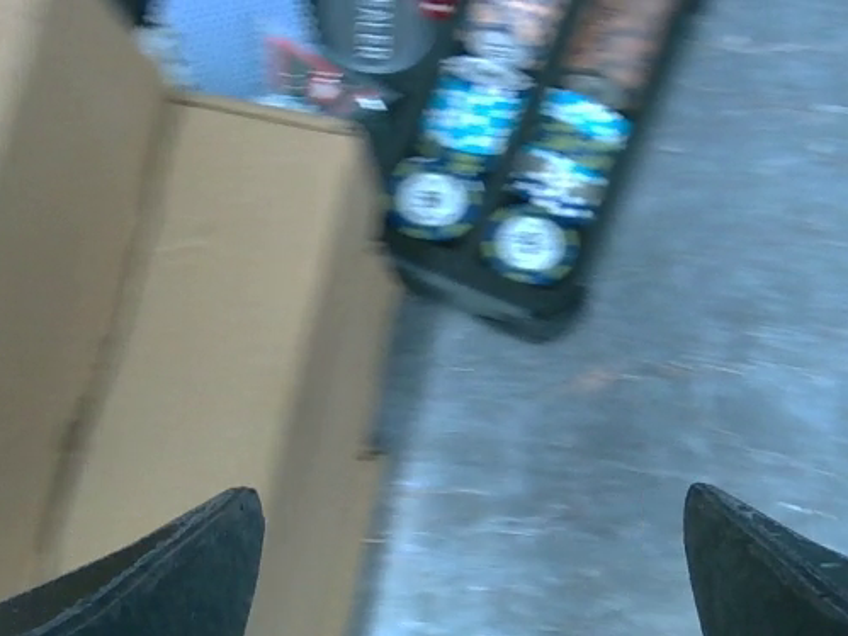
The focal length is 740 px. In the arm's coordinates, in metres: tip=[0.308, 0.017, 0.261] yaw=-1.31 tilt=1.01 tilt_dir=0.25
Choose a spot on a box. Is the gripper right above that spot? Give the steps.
Box: at (73, 289)
Going straight down, the gripper lands at: (469, 502)
Error right in the picture ≈ -0.106 m
Error up in the picture ≈ 0.056 m
Picture right, in the arm's axes = (cos(yaw), sin(yaw)) = (cos(-1.31), sin(-1.31)) = (0.258, -0.966)
Picture up, in the arm's axes = (-sin(yaw), cos(yaw)) = (0.966, 0.258)
Move = error right × picture right + error up × picture up = -0.106 × (0.258, -0.966) + 0.056 × (0.966, 0.258) = (0.027, 0.117) m
New position = tip + move = (0.308, 0.017) + (0.027, 0.117) = (0.335, 0.134) m
Distance to move = √(0.027² + 0.117²) = 0.120 m
Lined up (within 0.02 m)? 0.120 ≥ 0.02, so no
